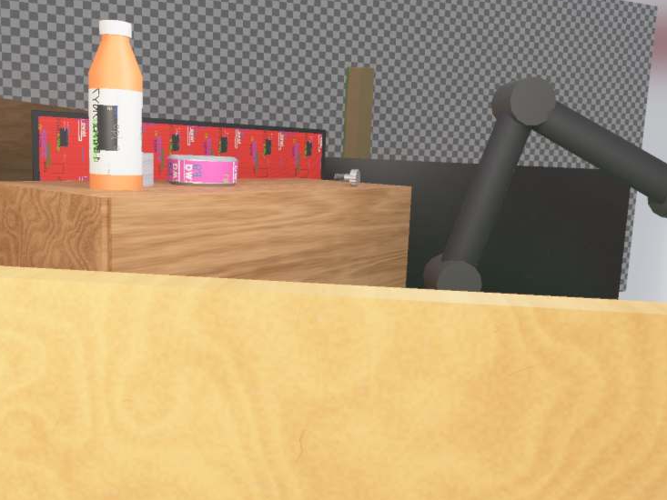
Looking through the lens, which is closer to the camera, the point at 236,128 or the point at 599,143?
the point at 599,143

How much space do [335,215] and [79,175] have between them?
48.1 centimetres

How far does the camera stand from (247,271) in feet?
2.265

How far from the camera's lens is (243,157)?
1.197 meters

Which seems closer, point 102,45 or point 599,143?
point 102,45

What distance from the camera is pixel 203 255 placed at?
635 mm

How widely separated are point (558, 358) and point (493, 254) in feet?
4.912

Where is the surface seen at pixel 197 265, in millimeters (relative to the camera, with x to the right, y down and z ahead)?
(-134, 16, 631)

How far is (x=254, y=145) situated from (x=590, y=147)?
59.6 centimetres

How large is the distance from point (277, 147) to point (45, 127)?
41.5 cm

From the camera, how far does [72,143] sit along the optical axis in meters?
1.025

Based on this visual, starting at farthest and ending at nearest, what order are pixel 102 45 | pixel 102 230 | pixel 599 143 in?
pixel 599 143 > pixel 102 45 > pixel 102 230

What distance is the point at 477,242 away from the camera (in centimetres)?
95.7

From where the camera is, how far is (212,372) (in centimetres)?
22.9

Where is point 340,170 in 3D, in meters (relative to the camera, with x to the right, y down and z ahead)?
(0.019, -0.209, 1.671)

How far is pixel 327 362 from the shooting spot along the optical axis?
22.6 cm

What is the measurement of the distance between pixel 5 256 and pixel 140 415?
0.490 meters

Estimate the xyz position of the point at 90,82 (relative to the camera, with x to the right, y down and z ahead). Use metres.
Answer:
(-0.238, -0.165, 0.625)

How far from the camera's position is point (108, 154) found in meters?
0.628

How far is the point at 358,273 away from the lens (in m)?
0.867

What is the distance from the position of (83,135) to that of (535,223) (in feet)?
3.698

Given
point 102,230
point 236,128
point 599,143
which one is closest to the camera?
point 102,230
